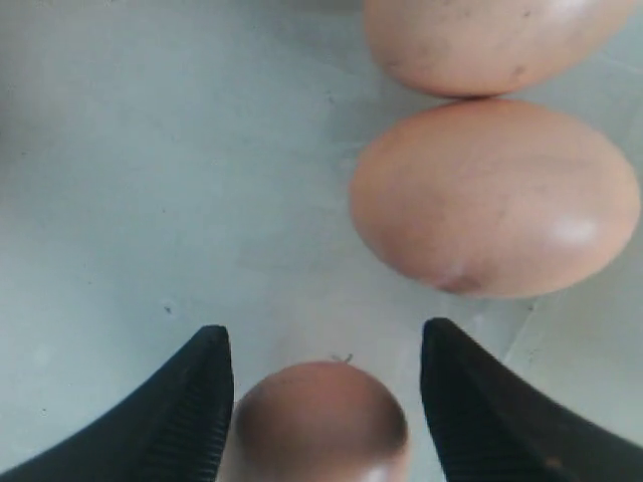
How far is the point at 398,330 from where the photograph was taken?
6.10 inches

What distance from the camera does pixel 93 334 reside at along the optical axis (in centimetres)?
17.0

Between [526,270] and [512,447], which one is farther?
[526,270]

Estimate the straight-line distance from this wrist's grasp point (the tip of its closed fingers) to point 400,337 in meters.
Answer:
0.042

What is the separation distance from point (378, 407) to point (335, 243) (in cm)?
5.7

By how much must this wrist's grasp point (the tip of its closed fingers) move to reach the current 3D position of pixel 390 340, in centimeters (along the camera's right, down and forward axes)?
(2.1, 0.4, 3.6)

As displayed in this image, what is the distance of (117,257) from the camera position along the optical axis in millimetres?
162

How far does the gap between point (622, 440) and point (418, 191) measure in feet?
0.164

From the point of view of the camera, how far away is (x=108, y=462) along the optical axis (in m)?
0.066

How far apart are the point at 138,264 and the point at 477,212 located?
11.4 cm

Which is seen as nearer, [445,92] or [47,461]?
[47,461]

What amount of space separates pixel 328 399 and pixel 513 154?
61 millimetres

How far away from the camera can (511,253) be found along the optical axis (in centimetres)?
9.3

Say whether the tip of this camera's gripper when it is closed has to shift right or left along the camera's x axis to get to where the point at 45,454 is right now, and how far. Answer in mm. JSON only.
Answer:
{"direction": "left", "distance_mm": 39}

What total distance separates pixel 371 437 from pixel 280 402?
20 mm

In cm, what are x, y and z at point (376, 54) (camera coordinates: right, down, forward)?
(1.1, -3.4, 10.1)

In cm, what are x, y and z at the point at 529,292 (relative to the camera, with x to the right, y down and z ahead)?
(4.2, 1.4, 9.9)

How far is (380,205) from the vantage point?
101 mm

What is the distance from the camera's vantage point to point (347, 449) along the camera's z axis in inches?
3.87

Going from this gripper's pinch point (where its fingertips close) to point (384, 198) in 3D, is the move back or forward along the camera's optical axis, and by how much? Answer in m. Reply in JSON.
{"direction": "back", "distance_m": 0.021}

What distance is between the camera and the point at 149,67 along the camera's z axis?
14.8cm

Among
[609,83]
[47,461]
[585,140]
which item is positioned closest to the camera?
[47,461]

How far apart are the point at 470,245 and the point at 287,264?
0.073 meters

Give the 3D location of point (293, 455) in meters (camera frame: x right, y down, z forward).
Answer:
(-0.005, 0.046, 0.099)

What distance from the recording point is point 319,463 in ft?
0.320

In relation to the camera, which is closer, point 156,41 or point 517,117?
point 517,117

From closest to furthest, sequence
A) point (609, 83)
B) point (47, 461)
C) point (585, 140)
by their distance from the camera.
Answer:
1. point (47, 461)
2. point (585, 140)
3. point (609, 83)
